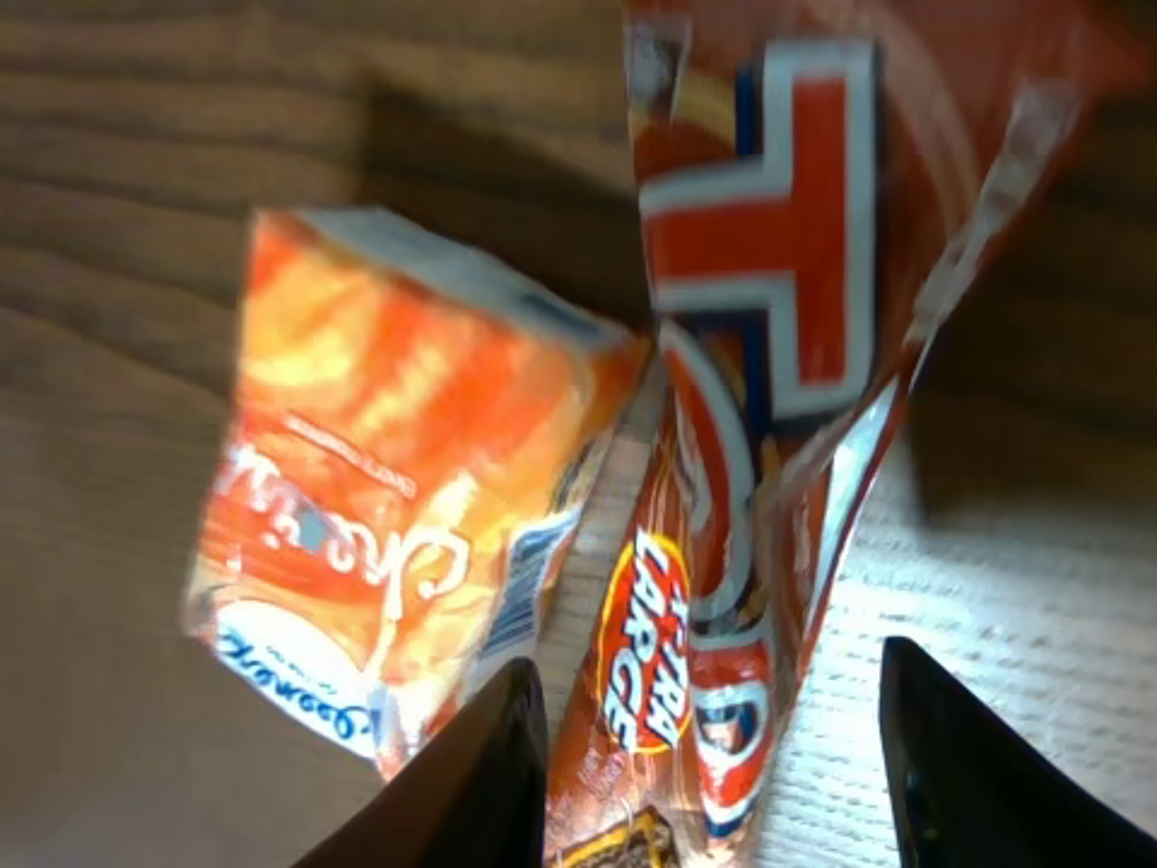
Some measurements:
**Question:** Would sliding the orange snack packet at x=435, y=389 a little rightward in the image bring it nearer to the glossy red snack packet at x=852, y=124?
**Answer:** yes

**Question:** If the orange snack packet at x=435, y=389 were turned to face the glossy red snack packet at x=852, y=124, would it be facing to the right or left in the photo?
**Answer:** right

